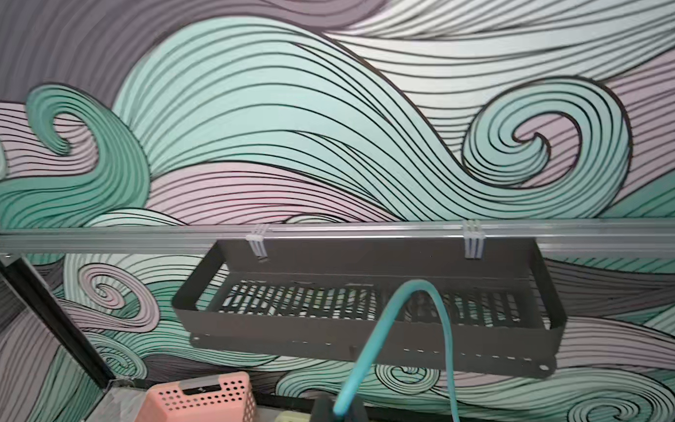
What depth would a depth sensor at the camera report for the spot at (575, 172)? Answer in millimeters. Answer: Around 352 mm.
What depth would a depth sensor at the camera report for the spot at (7, 176)? Answer in millimeters. Answer: Around 536 mm.
What depth would a depth sensor at the camera report for the spot at (519, 20)? Answer in millimeters. Answer: Around 299 mm.
What depth would a depth sensor at the camera report for the spot at (343, 298)? Answer in millimeters. Answer: Around 406 mm.
What depth would a depth sensor at the camera report for the spot at (151, 274)? Answer in millimeters. Answer: Around 598 mm.
What depth would a depth sensor at the camera report for the spot at (288, 383)? Answer in millimeters. Answer: Around 674 mm.
How far apart are the spot at (343, 298) and the spot at (288, 383) in real space, point to point? Answer in millimeters. Answer: Around 373 mm.
